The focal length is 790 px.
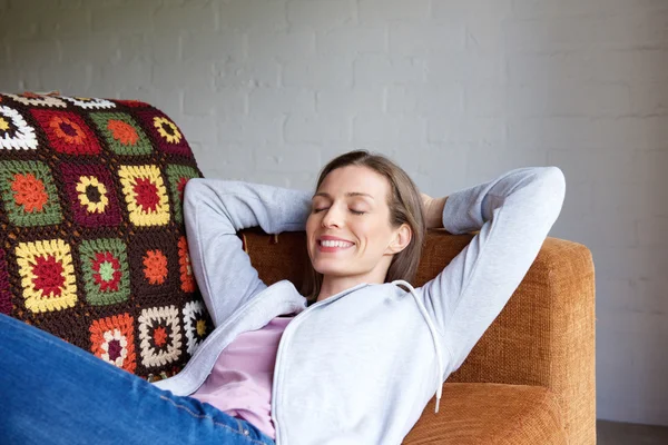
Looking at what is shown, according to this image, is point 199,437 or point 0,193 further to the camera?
point 0,193

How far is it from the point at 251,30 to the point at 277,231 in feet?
4.55

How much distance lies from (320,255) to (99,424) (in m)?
0.57

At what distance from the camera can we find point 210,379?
4.47ft

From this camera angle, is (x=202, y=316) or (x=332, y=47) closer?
(x=202, y=316)

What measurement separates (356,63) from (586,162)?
2.70ft

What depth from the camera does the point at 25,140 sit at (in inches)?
51.6

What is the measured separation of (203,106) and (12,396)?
207 cm

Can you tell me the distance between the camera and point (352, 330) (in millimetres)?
1271

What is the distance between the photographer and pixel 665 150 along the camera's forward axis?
2316 mm

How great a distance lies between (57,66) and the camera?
125 inches

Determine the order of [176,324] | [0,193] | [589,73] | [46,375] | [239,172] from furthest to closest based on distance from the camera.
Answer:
[239,172]
[589,73]
[176,324]
[0,193]
[46,375]

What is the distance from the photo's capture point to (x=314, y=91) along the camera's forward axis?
2.74m

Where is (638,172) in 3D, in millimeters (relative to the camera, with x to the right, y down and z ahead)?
(912, -148, 2355)

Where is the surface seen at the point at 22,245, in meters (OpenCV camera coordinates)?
(-0.50, 0.04, 1.25)

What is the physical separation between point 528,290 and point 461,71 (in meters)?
1.29

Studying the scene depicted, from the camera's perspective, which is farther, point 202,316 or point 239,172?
point 239,172

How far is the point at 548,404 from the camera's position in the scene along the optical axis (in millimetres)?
1290

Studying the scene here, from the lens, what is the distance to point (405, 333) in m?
1.29

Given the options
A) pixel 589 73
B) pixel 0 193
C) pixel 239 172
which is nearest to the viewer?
pixel 0 193

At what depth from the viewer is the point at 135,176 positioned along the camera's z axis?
4.85 ft

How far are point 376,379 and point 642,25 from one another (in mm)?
1595

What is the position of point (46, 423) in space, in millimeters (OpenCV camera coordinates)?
(-346, 242, 946)
